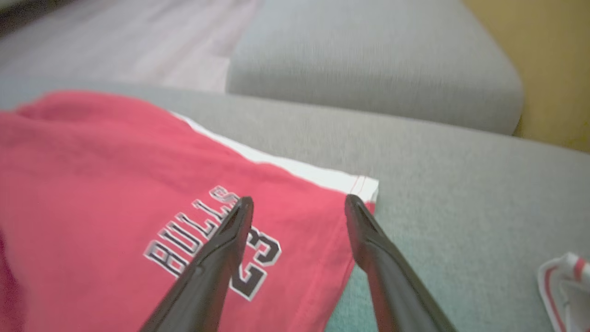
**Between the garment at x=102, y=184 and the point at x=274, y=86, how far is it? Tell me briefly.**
Looks like 32.2 cm.

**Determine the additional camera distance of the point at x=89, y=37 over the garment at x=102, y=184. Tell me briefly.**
Just about 104.9 cm.

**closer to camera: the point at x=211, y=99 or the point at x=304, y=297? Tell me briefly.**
The point at x=304, y=297 is the nearer one.

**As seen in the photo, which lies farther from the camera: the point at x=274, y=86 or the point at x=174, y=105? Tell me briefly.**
My answer is the point at x=274, y=86.

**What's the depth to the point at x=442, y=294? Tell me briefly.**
The point at x=442, y=294 sits about 13.2 cm away.

